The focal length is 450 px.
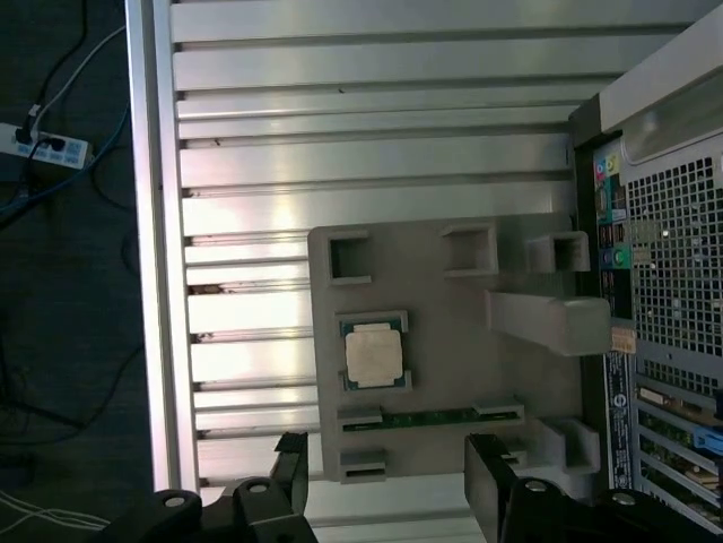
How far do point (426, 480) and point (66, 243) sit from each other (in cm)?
117.0

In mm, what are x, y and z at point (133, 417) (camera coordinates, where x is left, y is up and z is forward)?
(601, -371, 1170)

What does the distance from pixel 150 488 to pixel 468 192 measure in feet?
3.991

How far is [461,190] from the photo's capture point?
368mm

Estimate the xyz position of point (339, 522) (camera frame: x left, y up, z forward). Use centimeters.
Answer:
(1.8, -20.3, 36.9)

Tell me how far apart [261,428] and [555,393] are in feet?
0.800

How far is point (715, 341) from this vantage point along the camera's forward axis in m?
0.246

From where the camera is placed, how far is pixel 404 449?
0.364 meters

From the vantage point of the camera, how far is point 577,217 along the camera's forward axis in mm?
356

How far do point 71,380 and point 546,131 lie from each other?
127.8 centimetres

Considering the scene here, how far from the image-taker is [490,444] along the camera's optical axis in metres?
0.131

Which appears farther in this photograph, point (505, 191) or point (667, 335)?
point (505, 191)

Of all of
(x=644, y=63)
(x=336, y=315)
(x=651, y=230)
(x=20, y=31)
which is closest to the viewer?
(x=644, y=63)

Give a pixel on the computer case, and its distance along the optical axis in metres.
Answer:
(667, 204), 0.276 metres

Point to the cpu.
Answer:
(373,354)

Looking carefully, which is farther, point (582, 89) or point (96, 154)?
point (96, 154)

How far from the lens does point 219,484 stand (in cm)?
36.8

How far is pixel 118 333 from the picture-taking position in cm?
116.6

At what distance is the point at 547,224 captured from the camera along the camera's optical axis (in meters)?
0.364
